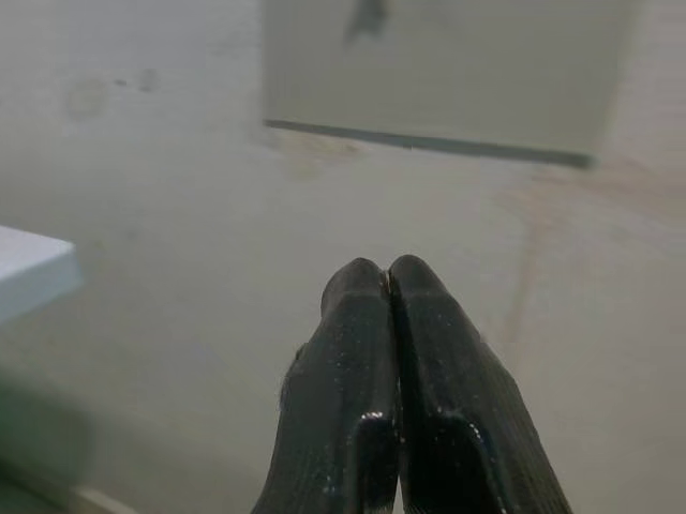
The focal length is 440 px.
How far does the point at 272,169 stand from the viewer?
0.437 metres

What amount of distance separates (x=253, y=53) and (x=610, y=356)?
419 mm

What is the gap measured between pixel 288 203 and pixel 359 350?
38.7cm

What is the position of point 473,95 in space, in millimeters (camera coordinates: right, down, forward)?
(106, -124, 349)

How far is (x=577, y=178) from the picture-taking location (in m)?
0.343

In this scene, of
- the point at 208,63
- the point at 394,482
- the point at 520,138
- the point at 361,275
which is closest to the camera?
the point at 394,482

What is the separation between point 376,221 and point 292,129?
119 mm

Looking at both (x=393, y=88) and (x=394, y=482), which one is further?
(x=393, y=88)

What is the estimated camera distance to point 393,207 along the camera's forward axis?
15.88 inches

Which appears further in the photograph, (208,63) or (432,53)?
(208,63)

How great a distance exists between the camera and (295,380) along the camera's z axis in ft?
0.207

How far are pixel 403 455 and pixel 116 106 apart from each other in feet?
1.746

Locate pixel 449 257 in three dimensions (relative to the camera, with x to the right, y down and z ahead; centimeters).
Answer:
(9.9, 0.6, 39.9)

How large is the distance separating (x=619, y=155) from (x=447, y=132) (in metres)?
0.130

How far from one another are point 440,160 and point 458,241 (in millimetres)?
74

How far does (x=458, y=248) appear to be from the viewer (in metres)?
0.394

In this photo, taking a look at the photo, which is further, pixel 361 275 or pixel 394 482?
pixel 361 275

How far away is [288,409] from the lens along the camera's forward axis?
0.060m

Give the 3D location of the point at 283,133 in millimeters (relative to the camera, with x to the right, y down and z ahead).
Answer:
(-55, -113, 419)

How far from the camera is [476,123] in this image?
0.355m

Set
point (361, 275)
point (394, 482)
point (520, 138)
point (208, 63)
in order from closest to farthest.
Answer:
point (394, 482) < point (361, 275) < point (520, 138) < point (208, 63)

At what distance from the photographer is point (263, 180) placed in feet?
1.460

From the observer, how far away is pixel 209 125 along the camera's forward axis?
44.9 cm
